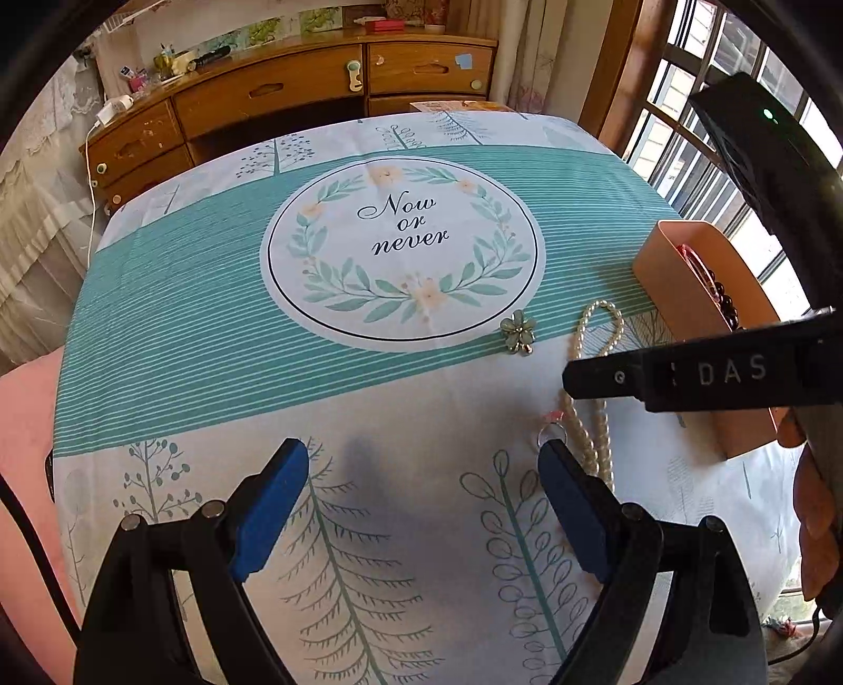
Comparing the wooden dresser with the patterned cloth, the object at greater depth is the wooden dresser.
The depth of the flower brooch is seven inches.
